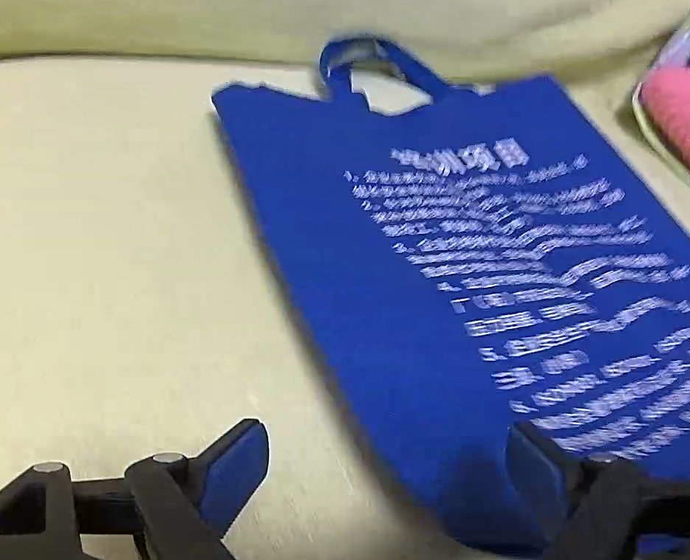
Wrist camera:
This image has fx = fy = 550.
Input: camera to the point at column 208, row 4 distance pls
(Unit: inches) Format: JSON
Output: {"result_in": 17.0}
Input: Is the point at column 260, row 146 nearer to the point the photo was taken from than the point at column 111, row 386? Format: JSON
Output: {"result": false}
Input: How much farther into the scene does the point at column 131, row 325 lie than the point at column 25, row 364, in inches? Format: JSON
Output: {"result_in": 1.3}
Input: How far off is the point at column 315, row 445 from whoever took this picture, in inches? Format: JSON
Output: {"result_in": 8.8}
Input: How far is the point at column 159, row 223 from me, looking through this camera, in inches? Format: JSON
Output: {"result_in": 11.6}
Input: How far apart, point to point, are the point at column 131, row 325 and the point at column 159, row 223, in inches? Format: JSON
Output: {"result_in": 2.9}
